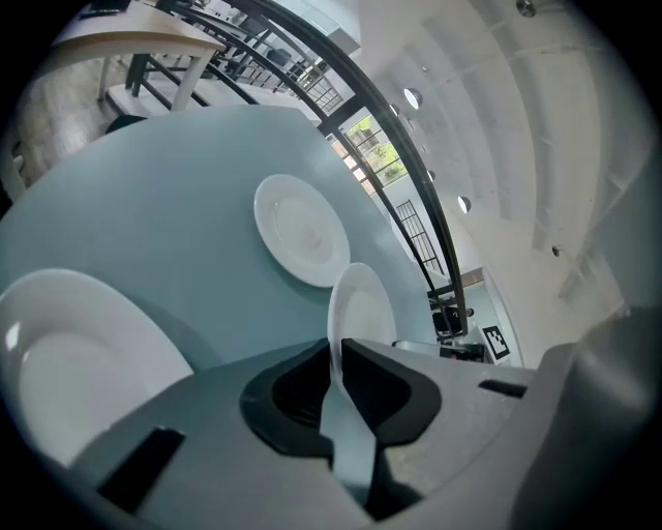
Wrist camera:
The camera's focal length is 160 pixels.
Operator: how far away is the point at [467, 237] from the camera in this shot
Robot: About 4328 mm from the camera.
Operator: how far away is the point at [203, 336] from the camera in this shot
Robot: About 76 mm from the camera.
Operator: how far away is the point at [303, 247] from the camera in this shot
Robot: About 173 mm from the camera.
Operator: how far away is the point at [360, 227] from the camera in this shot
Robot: About 357 mm from the camera.
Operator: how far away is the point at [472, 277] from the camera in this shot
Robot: About 4424 mm from the camera.
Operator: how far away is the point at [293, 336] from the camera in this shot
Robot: About 127 mm from the camera.
